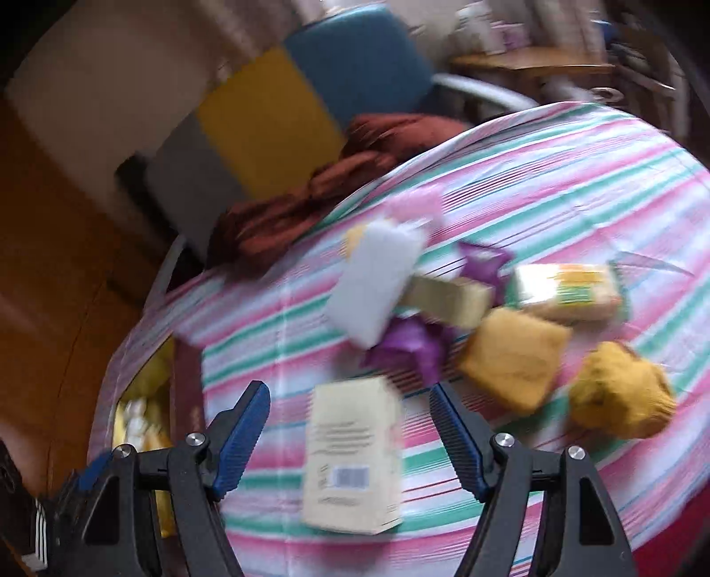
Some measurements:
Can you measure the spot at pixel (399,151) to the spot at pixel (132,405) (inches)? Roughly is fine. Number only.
28
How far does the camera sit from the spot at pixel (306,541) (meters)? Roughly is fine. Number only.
0.16
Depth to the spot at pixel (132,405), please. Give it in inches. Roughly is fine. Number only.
14
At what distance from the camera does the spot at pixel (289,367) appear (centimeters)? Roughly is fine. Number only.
27
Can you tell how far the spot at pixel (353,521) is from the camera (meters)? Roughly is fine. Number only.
0.12
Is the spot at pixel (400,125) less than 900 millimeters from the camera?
Yes.
